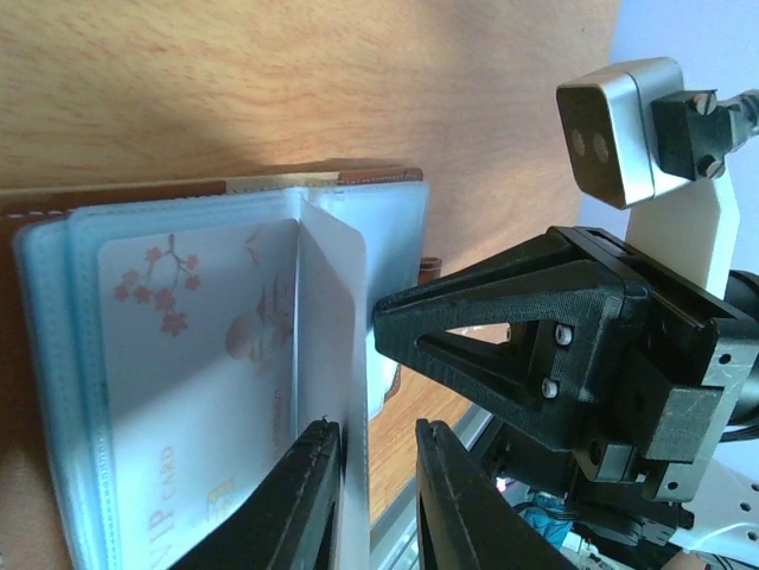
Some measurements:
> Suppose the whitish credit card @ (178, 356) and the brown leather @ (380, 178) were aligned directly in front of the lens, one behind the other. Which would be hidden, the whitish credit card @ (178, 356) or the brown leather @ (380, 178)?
the brown leather
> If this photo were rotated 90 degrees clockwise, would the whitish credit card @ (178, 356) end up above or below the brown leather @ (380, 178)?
above
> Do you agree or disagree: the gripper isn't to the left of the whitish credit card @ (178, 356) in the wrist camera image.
agree
